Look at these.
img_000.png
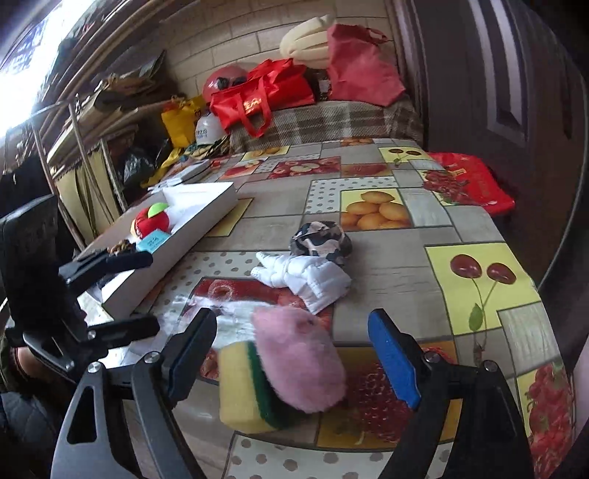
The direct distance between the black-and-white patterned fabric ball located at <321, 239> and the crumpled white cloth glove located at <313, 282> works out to six centimetres.
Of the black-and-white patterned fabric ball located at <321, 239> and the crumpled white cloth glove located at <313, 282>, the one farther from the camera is the black-and-white patterned fabric ball.
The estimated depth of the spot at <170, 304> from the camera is twenty-four centimetres.
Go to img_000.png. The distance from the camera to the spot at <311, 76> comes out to seventy-four centimetres.
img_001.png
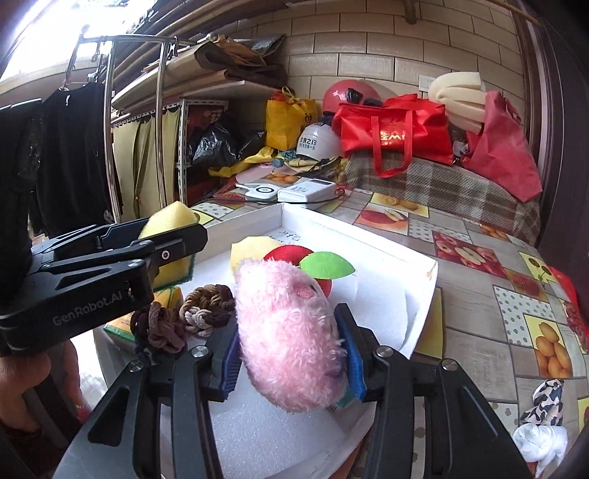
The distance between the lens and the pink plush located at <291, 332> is eight centimetres.
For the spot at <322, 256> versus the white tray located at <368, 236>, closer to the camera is the spot at <322, 256>.
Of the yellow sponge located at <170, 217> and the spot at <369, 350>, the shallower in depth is the spot at <369, 350>.
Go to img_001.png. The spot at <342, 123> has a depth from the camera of sixty-seven centimetres.
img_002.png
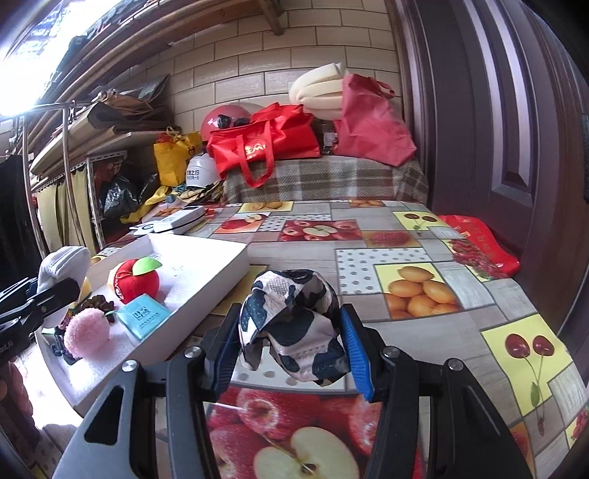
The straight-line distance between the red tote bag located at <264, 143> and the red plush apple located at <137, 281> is sixty-two centimetres.
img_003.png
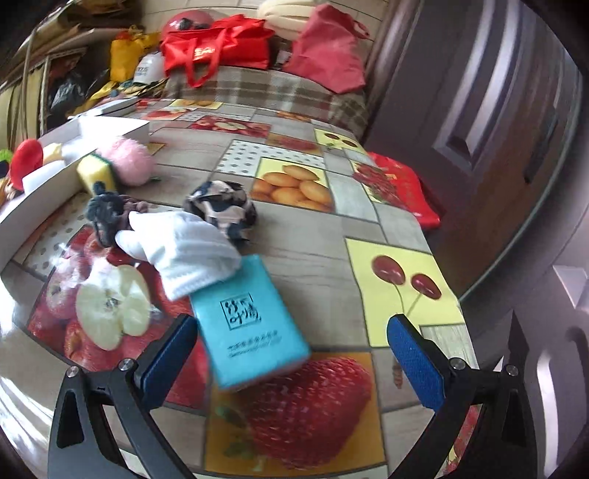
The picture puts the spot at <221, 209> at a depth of seventeen centimetres.
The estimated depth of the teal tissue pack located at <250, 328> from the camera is eleven centimetres.
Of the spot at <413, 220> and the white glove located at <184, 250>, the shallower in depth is the white glove located at <184, 250>.
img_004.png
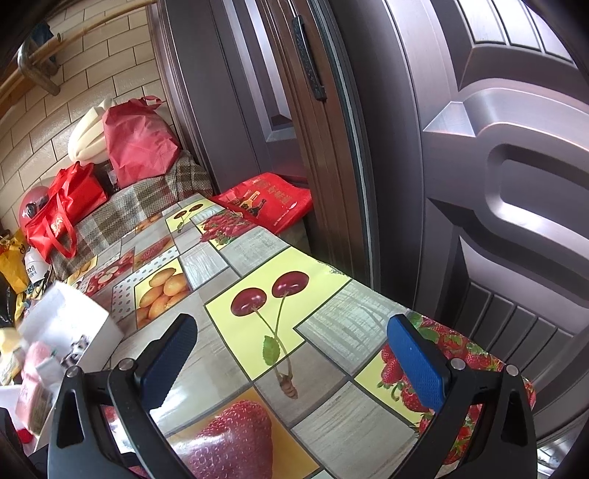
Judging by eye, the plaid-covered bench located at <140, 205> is sixty-five centimetres from the camera.
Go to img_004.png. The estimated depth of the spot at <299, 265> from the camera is twenty-five centimetres.
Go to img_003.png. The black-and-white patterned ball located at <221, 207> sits seventeen centimetres from the camera.
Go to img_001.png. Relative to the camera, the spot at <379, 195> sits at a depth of fifty-seven centimetres.
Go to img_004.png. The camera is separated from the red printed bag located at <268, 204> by sixty-eight centimetres.
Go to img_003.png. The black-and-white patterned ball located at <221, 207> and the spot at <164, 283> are eight centimetres apart.
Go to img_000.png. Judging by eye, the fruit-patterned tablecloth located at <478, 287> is seventeen centimetres from the camera.
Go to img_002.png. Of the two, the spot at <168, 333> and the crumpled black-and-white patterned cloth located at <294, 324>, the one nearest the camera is the crumpled black-and-white patterned cloth located at <294, 324>.
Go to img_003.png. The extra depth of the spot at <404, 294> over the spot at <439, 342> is three centimetres.
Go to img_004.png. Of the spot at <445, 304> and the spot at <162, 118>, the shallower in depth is the spot at <445, 304>.
